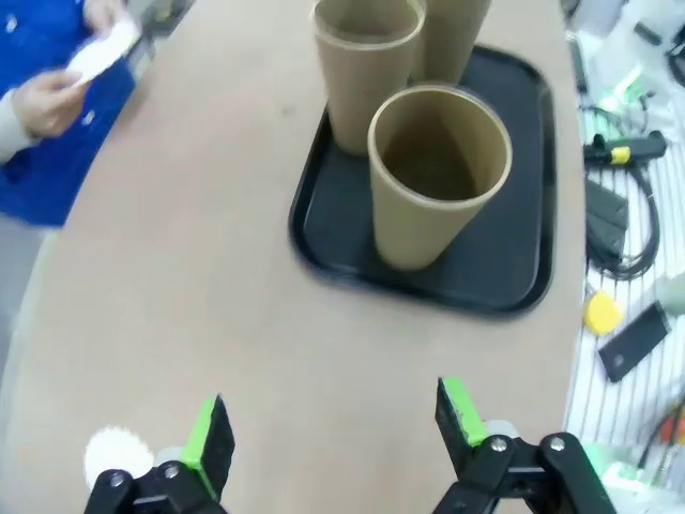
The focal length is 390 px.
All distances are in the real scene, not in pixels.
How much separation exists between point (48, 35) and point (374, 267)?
1.709ft

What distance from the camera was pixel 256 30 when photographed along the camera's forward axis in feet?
1.530

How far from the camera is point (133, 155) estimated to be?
1.366ft

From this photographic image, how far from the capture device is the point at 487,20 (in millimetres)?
460

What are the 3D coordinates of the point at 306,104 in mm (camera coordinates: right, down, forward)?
(-35, -184, 422)

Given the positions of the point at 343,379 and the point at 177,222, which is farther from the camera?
the point at 177,222

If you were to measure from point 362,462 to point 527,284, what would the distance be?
0.750 feet

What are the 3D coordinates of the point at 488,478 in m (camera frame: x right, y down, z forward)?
(0.039, 0.055, 0.084)

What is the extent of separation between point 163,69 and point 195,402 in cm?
43.5

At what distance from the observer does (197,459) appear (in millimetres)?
93

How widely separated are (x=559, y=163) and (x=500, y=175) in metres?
0.241

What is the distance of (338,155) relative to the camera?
0.397 meters

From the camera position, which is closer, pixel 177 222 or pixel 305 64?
pixel 177 222

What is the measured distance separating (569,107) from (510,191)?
0.577 ft

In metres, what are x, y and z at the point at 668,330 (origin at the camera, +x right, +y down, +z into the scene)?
(0.527, 0.105, 0.448)

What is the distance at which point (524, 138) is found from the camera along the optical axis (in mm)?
397

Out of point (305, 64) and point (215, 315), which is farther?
point (305, 64)

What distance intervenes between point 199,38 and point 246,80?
135 mm

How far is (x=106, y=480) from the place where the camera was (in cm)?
7.7

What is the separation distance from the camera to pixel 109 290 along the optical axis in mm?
367

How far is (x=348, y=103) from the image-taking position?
0.310 meters
